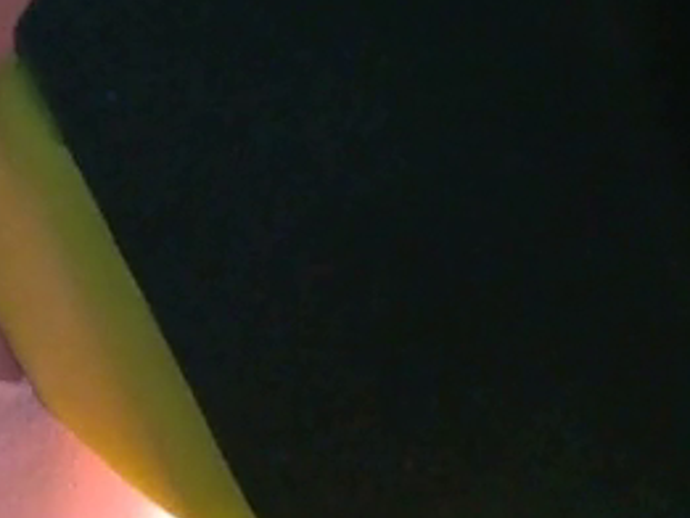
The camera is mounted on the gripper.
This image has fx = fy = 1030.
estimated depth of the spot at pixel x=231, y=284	0.060 metres
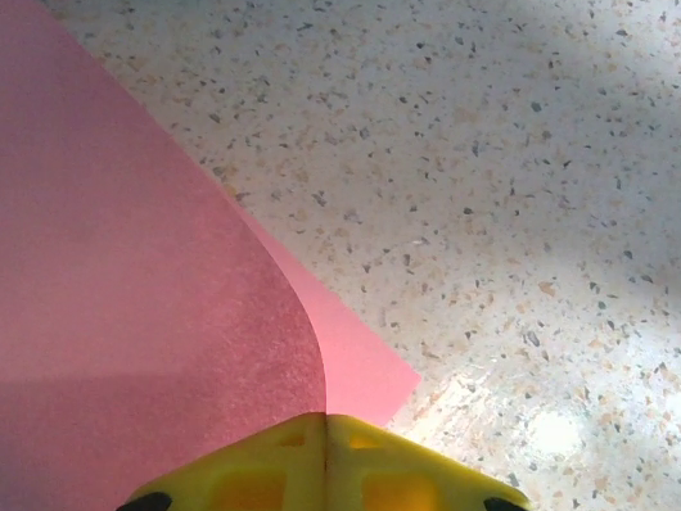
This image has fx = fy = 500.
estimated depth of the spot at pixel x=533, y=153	0.167 metres
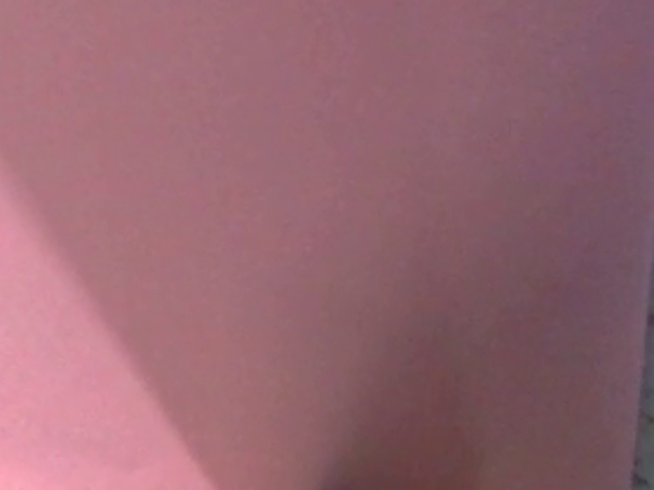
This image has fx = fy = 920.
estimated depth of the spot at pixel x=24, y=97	0.097 metres
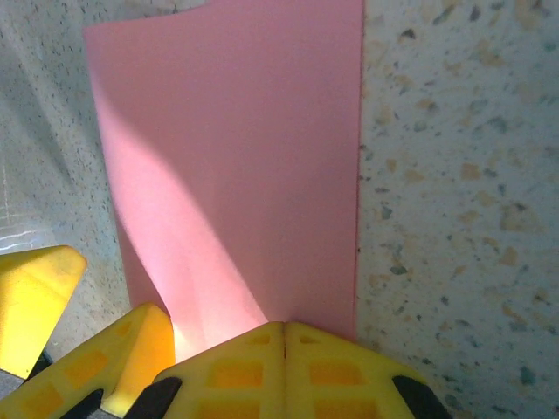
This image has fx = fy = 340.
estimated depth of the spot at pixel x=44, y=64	0.171 metres
